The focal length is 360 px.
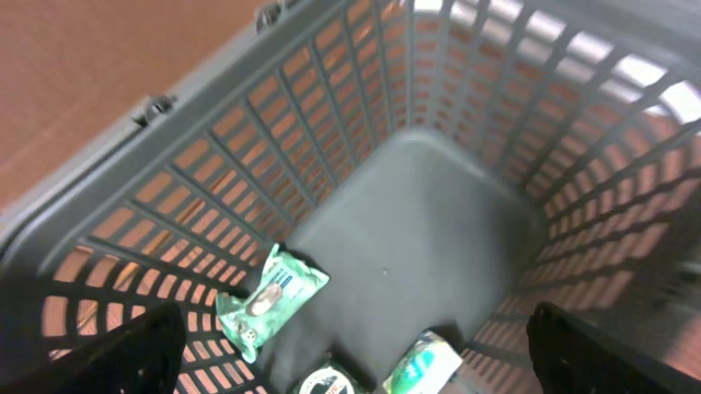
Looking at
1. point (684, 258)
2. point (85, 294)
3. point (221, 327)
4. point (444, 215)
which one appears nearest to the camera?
point (684, 258)

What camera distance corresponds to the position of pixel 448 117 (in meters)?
0.42

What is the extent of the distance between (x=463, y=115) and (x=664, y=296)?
0.905ft

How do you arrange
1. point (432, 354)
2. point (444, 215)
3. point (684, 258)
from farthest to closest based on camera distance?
point (444, 215) > point (432, 354) > point (684, 258)

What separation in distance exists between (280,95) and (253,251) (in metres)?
0.19

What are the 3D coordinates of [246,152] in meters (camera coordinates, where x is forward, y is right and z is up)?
(0.302, -0.090, 0.038)

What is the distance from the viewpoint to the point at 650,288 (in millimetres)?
178

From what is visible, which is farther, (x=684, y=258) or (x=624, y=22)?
(x=624, y=22)

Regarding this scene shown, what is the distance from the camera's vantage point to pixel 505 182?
0.42m

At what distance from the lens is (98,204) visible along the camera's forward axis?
231 mm

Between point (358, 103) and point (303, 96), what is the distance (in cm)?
8.2

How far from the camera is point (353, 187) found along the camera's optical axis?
45.6 cm

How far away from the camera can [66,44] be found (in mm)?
284

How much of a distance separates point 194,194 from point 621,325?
293 mm

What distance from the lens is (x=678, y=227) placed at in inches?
7.66

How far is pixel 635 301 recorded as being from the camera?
0.18 meters

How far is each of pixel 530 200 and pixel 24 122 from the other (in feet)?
1.62

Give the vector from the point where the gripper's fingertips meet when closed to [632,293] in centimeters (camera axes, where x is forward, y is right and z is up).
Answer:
(9.3, 15.0, -1.8)

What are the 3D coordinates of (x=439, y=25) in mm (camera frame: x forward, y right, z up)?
(332, 81, 162)

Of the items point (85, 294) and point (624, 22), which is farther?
point (85, 294)

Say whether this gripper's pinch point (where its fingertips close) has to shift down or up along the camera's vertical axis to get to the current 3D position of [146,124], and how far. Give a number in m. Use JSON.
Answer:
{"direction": "up", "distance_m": 0.081}

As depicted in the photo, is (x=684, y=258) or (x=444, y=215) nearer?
(x=684, y=258)

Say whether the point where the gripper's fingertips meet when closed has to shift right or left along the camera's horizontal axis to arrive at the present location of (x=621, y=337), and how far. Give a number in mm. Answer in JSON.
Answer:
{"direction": "right", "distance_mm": 132}

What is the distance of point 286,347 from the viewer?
1.299 ft

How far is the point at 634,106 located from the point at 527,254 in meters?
0.19

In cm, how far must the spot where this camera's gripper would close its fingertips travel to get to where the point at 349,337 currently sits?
32.0

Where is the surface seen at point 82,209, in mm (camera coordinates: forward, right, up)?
(225, -173, -8)
